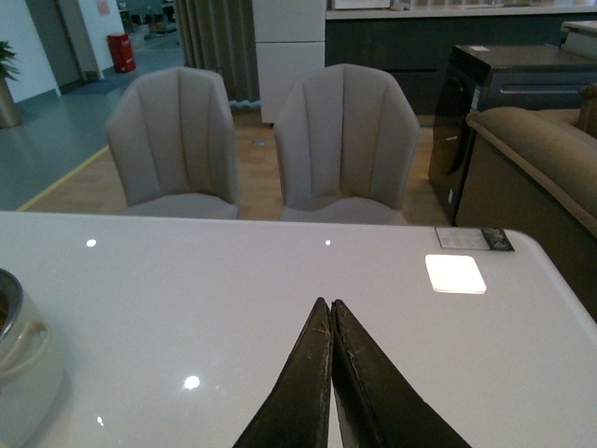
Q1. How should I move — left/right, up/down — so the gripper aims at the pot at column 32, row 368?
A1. left: 27.5 centimetres, down: 23.5 centimetres

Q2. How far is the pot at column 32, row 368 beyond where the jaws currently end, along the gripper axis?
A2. 17.2 centimetres

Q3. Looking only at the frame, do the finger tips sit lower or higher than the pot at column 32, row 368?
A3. higher

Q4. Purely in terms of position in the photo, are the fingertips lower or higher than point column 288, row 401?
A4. higher

